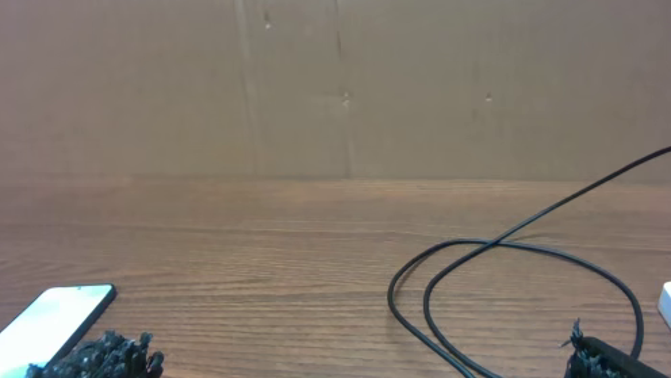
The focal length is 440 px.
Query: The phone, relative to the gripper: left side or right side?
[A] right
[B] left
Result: [B]
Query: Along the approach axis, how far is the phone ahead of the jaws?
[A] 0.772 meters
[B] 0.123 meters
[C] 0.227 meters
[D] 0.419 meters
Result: [C]
